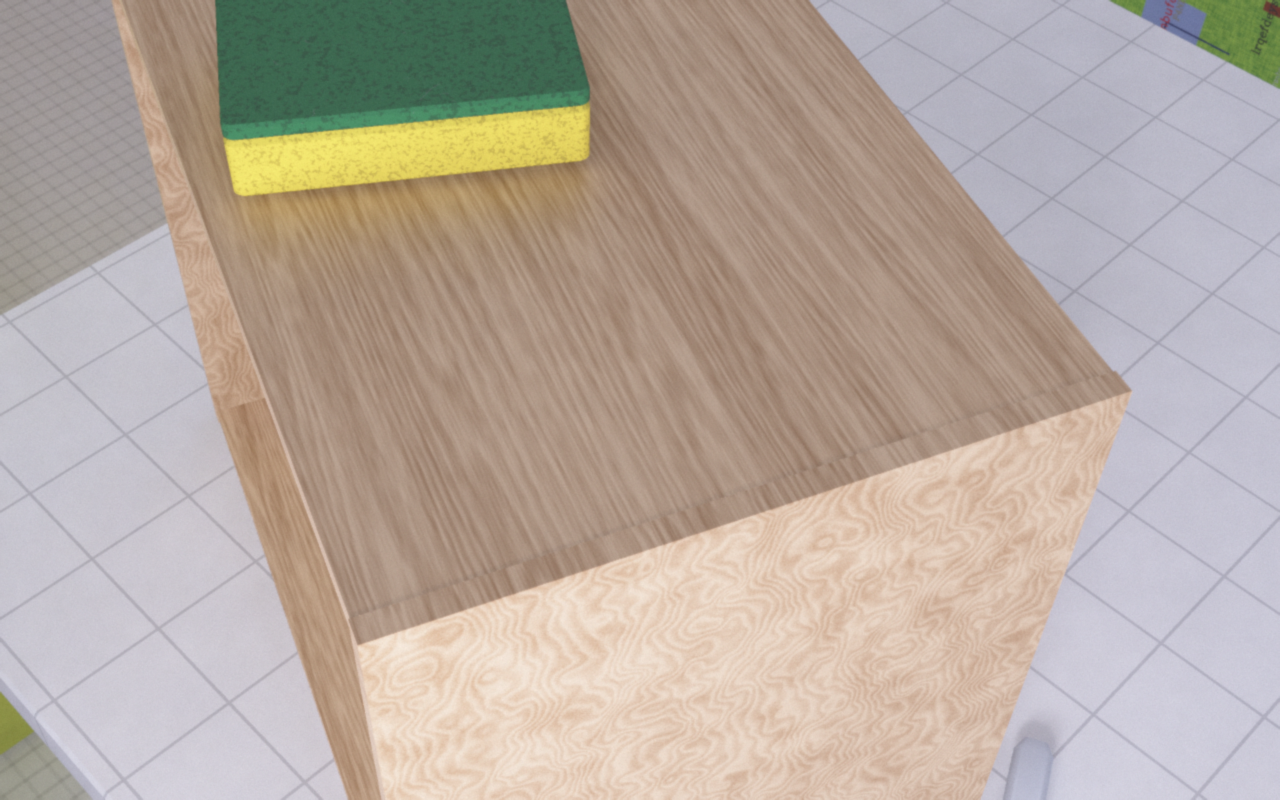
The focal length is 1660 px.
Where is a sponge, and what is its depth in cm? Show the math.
Location: (396, 89)
Endpoints: (219, 98), (588, 83)
Span in the image = sqrt((588 - 219)**2 + (98 - 83)**2) = 369 px
Actual span ~ 11.3 cm
Depth = focal length * actual span / span in the image = 1660 * 11.3 / 369 = 50.8 cm
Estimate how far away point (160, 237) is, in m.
0.90
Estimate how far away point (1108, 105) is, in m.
1.00
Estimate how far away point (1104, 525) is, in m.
0.79
